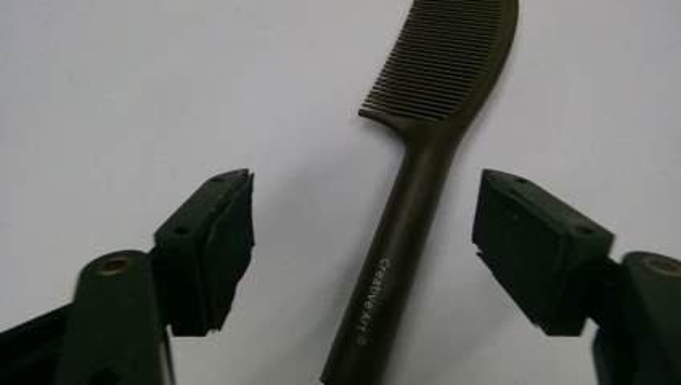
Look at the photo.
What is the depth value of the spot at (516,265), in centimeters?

Around 8.4 centimeters.

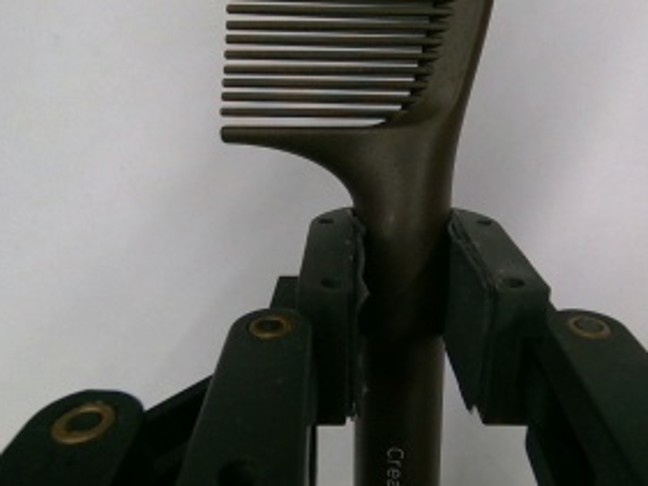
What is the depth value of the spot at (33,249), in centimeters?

Around 18.4 centimeters.

